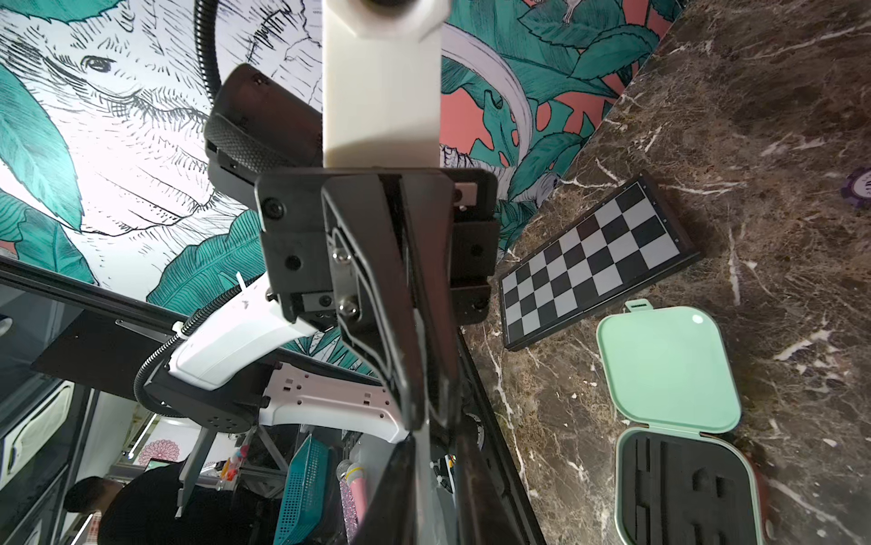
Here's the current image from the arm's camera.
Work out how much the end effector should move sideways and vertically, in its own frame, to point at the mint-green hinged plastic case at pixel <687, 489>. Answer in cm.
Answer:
right: 22.9cm, down: 19.1cm
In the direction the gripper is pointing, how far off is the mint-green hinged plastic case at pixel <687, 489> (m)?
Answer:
approx. 0.106m
